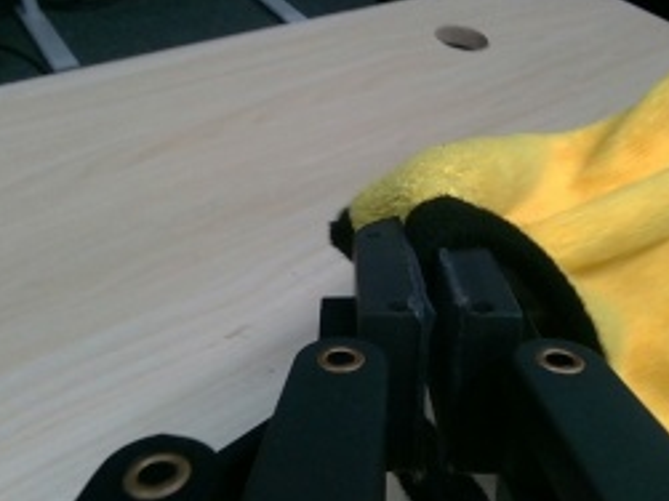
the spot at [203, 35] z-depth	188 cm
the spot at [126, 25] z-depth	190 cm
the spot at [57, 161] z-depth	35 cm
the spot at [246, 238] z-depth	32 cm
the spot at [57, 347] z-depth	26 cm
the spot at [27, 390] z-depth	25 cm
